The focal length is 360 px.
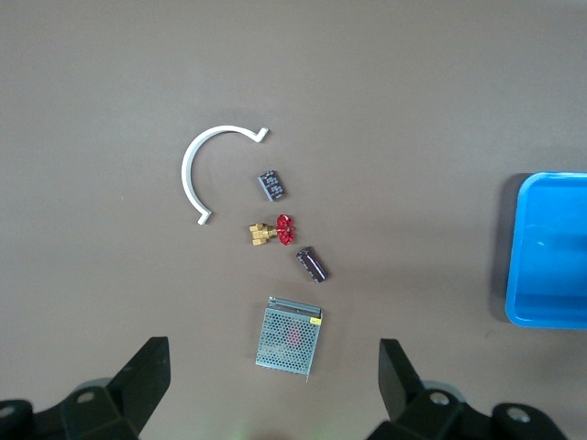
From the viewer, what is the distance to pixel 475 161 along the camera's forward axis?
1.961ft

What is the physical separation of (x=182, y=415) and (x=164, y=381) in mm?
657

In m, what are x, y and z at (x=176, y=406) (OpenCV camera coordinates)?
(-0.236, 0.360, 0.695)

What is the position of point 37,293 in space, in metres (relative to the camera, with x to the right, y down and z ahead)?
(-0.496, 0.134, 0.674)

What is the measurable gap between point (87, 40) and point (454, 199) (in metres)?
0.683

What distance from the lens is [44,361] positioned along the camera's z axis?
0.695 m

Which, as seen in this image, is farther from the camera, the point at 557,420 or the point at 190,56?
the point at 557,420

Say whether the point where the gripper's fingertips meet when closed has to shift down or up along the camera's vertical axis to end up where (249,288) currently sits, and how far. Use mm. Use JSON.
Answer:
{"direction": "down", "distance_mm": 56}

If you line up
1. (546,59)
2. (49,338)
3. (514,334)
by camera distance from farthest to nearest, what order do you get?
(49,338)
(514,334)
(546,59)

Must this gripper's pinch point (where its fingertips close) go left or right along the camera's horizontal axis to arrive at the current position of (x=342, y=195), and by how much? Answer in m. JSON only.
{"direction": "right", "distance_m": 0.090}

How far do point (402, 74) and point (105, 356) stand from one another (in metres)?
0.750

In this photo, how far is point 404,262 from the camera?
630 mm

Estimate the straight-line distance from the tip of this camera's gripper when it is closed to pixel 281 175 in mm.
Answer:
477

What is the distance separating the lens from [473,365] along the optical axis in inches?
25.65

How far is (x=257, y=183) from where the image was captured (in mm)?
622

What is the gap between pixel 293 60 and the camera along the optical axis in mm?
588

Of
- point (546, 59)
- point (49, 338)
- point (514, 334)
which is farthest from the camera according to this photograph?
point (49, 338)

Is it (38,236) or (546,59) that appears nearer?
(546,59)

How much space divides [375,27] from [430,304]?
19.06 inches

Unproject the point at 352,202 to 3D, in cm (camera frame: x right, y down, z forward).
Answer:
(9.8, -3.8, 61.9)

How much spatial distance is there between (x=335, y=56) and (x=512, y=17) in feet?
0.937

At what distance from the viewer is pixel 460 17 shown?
565 millimetres

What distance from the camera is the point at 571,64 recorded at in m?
0.568

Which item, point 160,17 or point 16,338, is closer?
point 160,17

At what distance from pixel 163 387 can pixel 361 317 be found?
542 millimetres

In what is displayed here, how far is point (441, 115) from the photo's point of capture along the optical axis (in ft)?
1.935

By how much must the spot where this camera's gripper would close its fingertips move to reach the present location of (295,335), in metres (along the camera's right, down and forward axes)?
(0.009, 0.135, 0.465)
